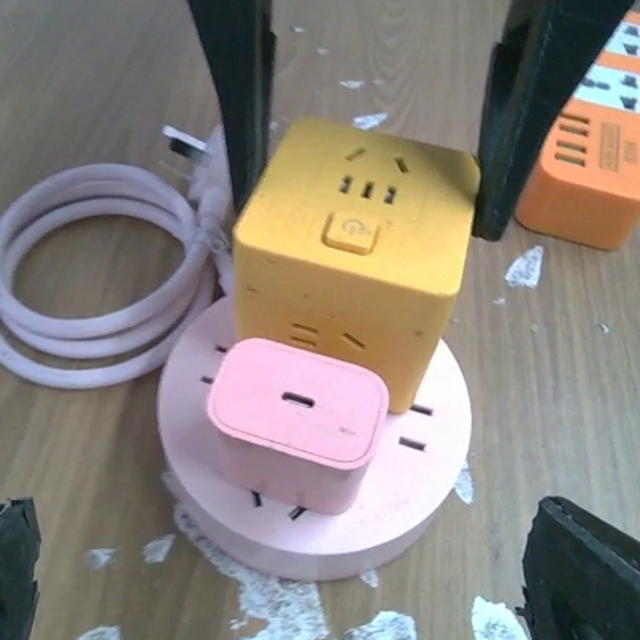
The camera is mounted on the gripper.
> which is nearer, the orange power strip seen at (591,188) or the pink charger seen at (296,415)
the pink charger
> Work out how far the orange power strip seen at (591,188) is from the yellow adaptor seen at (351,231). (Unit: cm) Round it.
approximately 16cm
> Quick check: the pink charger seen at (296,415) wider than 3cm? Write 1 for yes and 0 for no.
1
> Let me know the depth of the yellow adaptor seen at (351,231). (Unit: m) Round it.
approximately 0.16m
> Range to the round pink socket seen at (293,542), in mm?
approximately 175mm
